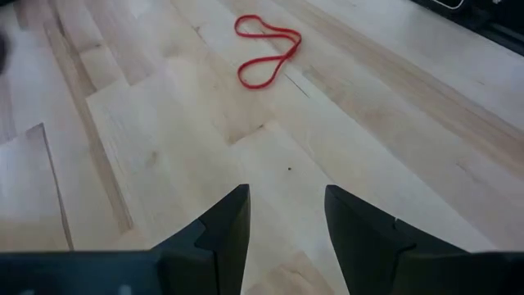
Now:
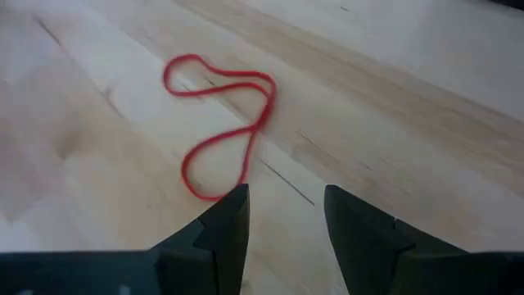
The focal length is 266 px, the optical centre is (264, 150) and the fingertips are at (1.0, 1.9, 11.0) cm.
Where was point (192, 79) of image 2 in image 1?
[252, 28]
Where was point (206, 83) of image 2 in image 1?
[259, 32]
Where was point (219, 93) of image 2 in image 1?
[267, 38]
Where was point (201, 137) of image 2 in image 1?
[252, 57]
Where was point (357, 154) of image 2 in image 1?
[338, 77]
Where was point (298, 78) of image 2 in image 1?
[316, 37]
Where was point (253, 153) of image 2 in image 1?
[280, 70]
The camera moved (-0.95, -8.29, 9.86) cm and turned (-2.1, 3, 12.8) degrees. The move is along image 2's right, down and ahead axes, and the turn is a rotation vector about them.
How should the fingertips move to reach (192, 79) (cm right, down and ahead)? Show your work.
Match in image 1: (252, 28)
Lens distortion: small
With the camera's turn undone = (252, 28) rotated by (2.1, -3, -12.8) degrees = (209, 23)
Disparity in y = 23 - 79 = -56 px
Pixels from centre = 23 - 150 = -127 px
Depth = (focal length * move down - pixels from centre * move ahead) / disparity = (266 * (-8.29) - (-127) * 9.86) / (-56) = (-2205.14 - (-1252.22)) / (-56) = -952.92 / (-56) = 17.0 cm
Right of the camera = (x - centre x) * depth / focal length = (192 - 264) * 17.0 / 266 = -4.6 cm
Down from the camera = (y - centre y) * depth / focal length = (79 - 150) * 17.0 / 266 = -4.5 cm
From the fingertips = (right, down, depth) - fingertips = (-4.6, -4.5, 17.0) - (1.0, 1.9, 11.0) = (-5.6, -6.4, 6.0) cm
Is that point where the fingertips would close? no
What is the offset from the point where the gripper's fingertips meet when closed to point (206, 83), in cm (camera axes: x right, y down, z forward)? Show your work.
Match in image 1: (259, 32)
Lens distortion: small
With the camera's turn undone = (259, 32) rotated by (2.1, -3, -12.8) degrees = (217, 25)
Disparity in y = 25 - 83 = -58 px
Pixels from centre = 25 - 150 = -125 px
Depth = (focal length * move down - pixels from centre * move ahead) / disparity = (266 * (-8.29) - (-125) * 9.86) / (-58) = (-2205.14 - (-1232.5)) / (-58) = -972.64 / (-58) = 16.8 cm
Right of the camera = (x - centre x) * depth / focal length = (206 - 264) * 16.8 / 266 = -3.7 cm
Down from the camera = (y - centre y) * depth / focal length = (83 - 150) * 16.8 / 266 = -4.2 cm
From the fingertips = (right, down, depth) - fingertips = (-3.7, -4.2, 16.8) - (1.0, 1.9, 11.0) = (-4.7, -6.1, 5.8) cm
Is that point where the fingertips would close? no
